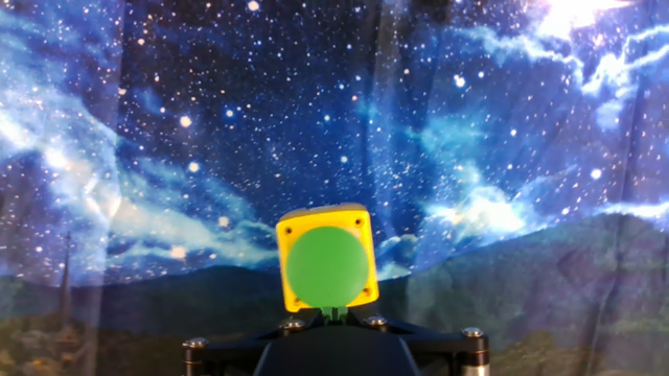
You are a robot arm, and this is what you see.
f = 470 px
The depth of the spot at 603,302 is 0.415 metres.
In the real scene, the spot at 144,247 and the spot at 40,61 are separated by 0.173 metres, point to point.
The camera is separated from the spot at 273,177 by 0.397 metres.
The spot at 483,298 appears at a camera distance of 0.412 metres.
